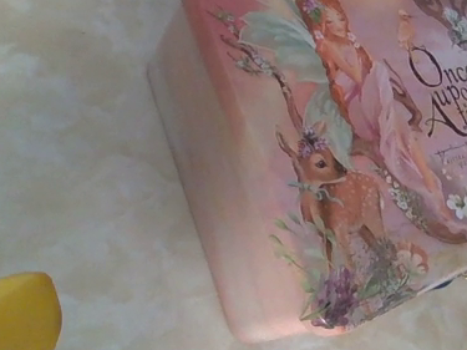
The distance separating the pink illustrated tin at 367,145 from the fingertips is 15 cm.
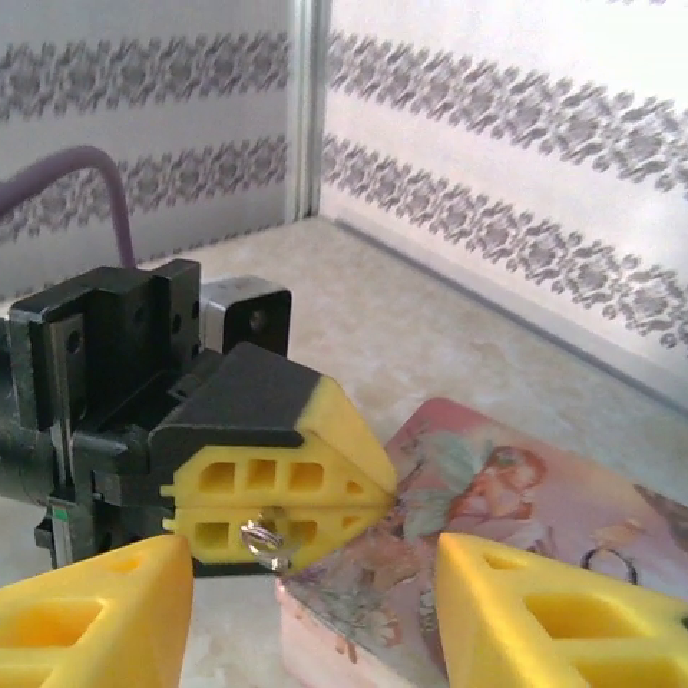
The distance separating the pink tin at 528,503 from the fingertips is 25 cm.
